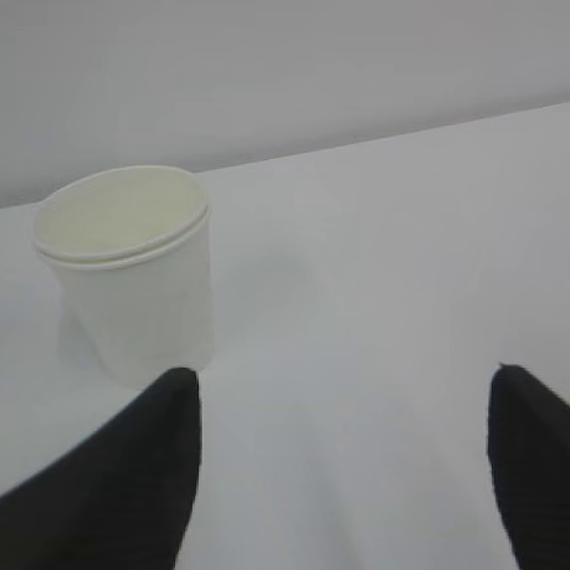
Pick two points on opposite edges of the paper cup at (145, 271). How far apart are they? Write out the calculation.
Physical size ~ 6.2 cm
Opposite edges: (64, 298), (208, 251)
Size in the image = sqrt((208 - 64)**2 + (298 - 251)**2) = 151 px
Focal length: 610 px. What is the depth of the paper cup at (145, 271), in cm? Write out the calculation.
Distance = focal length * physical size / size in the image = 610 * 6.2 / 151 = 25.0 cm
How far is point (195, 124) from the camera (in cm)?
45.9
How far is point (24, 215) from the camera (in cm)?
42.0
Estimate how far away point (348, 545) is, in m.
0.217
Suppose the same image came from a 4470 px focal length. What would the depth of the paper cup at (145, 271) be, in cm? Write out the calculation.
Distance = focal length * physical size / size in the image = 4470 * 6.2 / 151 = 183.5 cm
